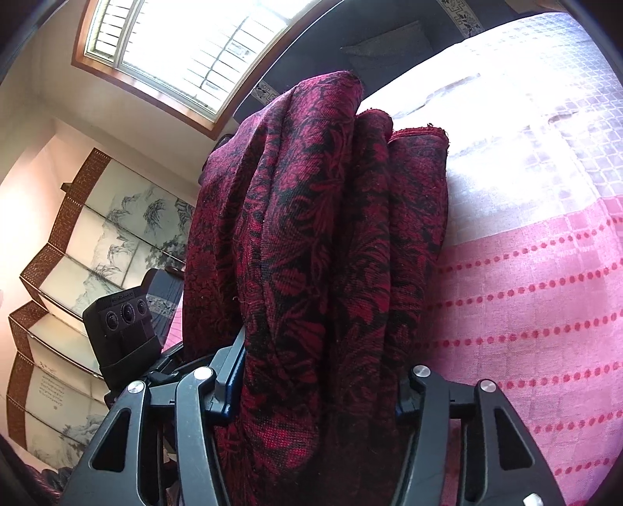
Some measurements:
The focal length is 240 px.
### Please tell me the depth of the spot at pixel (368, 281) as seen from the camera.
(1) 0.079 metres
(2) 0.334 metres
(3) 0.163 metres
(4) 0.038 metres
1

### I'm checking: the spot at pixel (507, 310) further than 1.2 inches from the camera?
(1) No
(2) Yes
2

